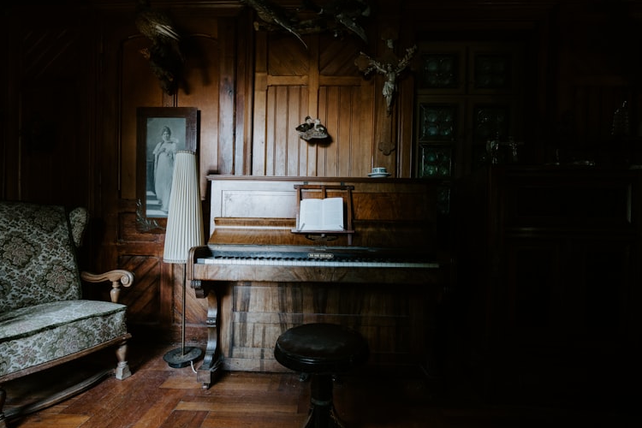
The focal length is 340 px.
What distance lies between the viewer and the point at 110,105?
326 cm

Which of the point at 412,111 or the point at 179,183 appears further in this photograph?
the point at 412,111

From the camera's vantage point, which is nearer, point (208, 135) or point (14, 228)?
point (14, 228)

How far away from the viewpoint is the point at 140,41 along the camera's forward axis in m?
3.27

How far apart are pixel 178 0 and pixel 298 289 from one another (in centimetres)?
287

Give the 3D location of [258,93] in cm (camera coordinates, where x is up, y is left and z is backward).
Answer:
(110, 58, -319)

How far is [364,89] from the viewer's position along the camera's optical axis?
3135 mm

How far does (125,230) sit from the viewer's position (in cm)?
321

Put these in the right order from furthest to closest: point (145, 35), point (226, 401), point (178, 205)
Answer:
1. point (145, 35)
2. point (178, 205)
3. point (226, 401)

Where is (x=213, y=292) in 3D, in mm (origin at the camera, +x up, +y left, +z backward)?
(-577, 789, -2478)

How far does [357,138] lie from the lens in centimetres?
314

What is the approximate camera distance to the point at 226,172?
316cm

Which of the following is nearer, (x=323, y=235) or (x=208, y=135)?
(x=323, y=235)

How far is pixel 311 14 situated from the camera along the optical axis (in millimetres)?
3187

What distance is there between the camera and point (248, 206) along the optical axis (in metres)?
2.61

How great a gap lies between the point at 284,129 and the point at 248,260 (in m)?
1.43

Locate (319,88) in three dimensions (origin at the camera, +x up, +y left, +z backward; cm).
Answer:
(113, 1, -316)

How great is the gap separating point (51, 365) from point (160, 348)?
107 centimetres

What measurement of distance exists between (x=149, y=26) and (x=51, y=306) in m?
2.31

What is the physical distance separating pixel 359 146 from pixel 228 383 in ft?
7.25

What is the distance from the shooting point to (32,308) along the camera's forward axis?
7.43ft

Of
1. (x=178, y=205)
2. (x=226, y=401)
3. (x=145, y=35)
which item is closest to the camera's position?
(x=226, y=401)

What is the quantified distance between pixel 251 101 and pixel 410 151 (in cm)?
151
